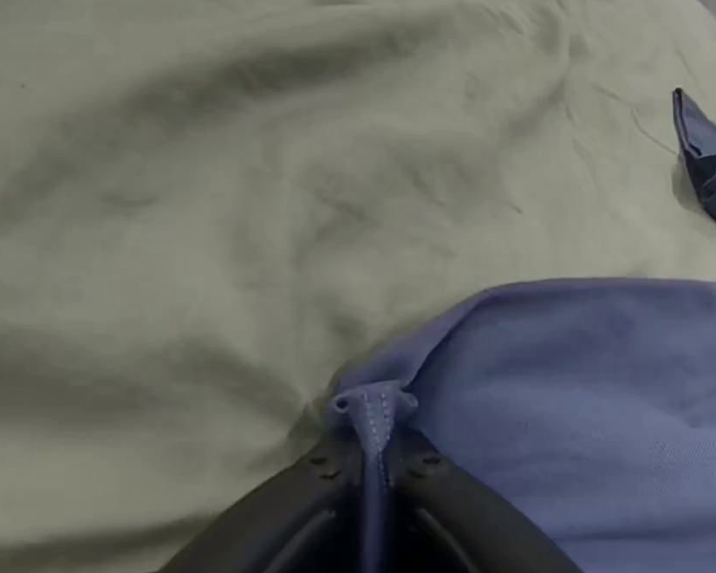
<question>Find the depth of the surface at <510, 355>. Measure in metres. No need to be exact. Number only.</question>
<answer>0.13</answer>
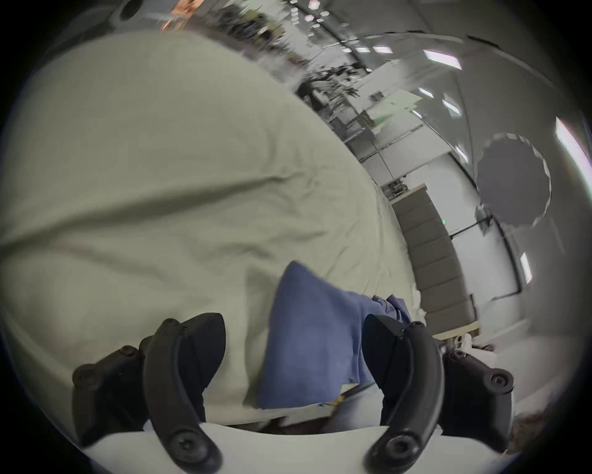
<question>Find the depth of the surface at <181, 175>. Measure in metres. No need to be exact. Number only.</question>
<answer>0.15</answer>
